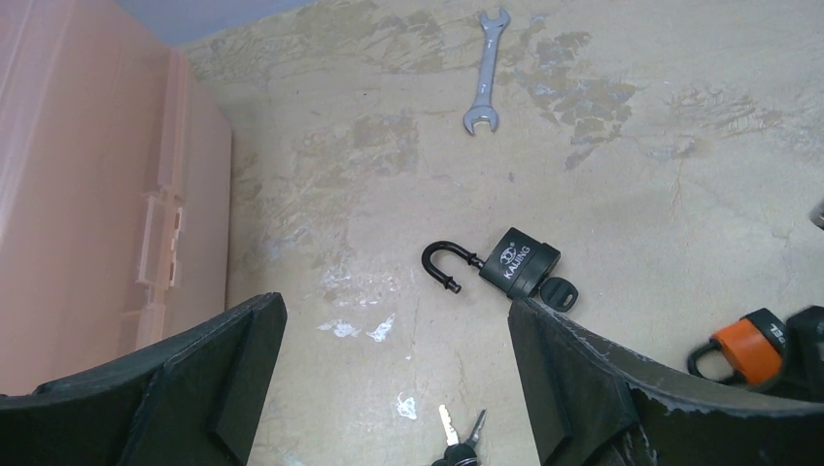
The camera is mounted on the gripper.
The side of the gripper that the orange-and-black padlock at pixel x=750, y=342 is on is the right.
The side of the gripper that the pink box at pixel x=116, y=133 is on is the left.
The side of the gripper that the wrench at pixel x=482, y=112 is on is the right.
The side of the gripper that the thin key at pixel x=453, y=441 is on is the right.
Depth-wise, along the approach, the wrench at pixel x=482, y=112 lies in front of the fingers by 12.1 inches.
